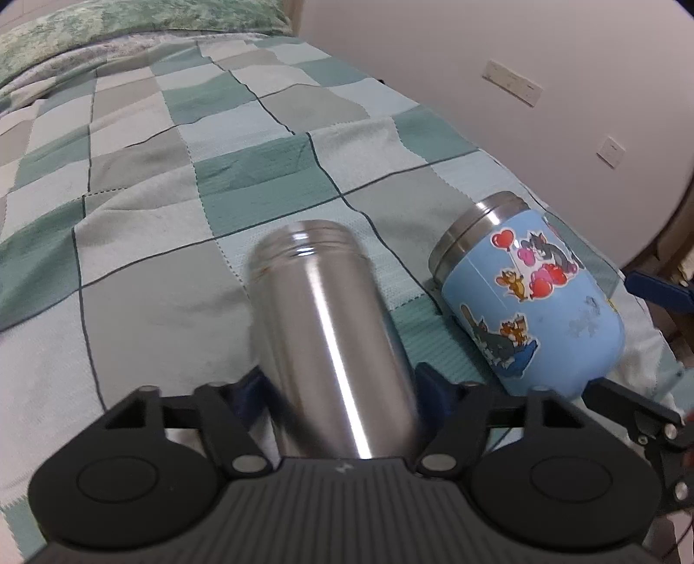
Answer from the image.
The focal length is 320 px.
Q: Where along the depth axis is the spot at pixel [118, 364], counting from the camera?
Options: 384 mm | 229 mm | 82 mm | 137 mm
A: 137 mm
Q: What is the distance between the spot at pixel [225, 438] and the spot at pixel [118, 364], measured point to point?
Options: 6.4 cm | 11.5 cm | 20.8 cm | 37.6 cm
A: 11.5 cm
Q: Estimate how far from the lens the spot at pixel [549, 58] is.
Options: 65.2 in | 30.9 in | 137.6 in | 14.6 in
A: 30.9 in
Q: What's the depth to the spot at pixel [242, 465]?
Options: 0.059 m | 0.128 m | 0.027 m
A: 0.059 m
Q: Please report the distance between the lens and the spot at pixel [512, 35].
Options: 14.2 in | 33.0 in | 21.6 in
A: 33.0 in
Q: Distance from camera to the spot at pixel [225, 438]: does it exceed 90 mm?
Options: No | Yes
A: No
